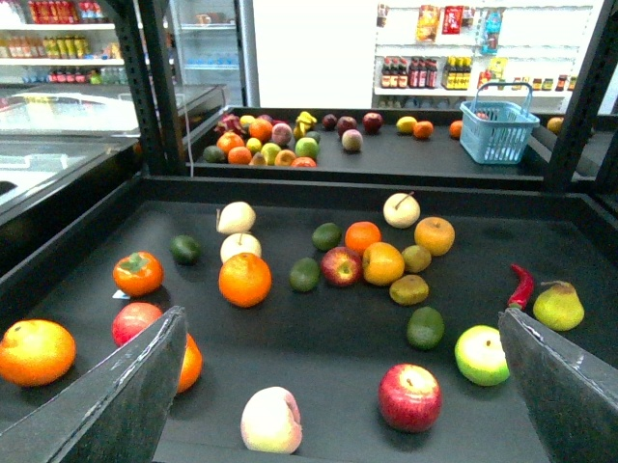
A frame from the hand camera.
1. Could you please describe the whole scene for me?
Many kinds of fruit and vegetables are spread out over a dark surface, with more of them gathered on another dark surface behind. Further back there are shelves of bottles and packaged goods, and a light blue basket stands on the right. Parts of a gripper can be seen at the lower left and lower right edges.
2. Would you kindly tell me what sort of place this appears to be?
It looks like the produce area of a grocery store.
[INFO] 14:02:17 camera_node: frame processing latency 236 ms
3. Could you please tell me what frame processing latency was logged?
236 ms
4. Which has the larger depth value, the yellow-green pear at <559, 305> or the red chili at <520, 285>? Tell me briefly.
That would be the red chili.
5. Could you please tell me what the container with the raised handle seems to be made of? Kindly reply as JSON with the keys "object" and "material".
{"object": "container with raised handle", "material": "plastic"}
